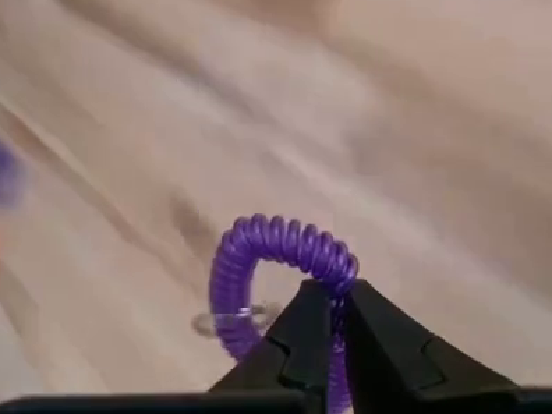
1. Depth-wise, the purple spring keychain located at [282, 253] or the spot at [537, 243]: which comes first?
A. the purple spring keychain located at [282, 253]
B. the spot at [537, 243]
A.
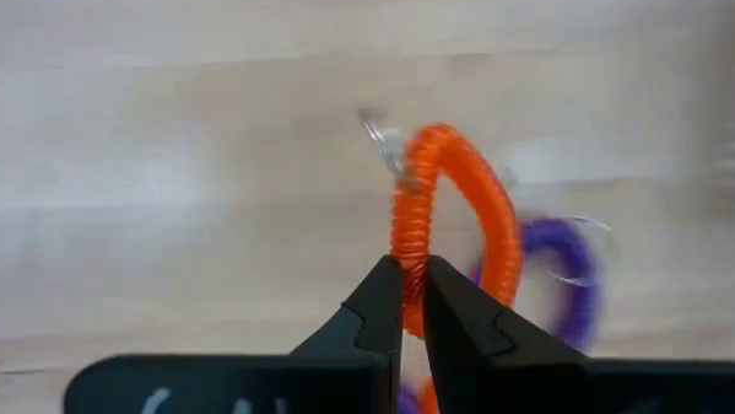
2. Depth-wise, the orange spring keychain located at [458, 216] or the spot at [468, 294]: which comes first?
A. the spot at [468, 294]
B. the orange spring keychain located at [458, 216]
A.
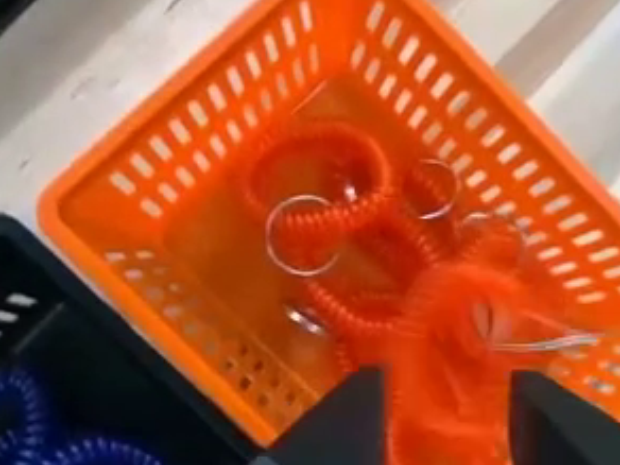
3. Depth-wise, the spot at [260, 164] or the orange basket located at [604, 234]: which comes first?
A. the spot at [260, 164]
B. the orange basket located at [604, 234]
B.
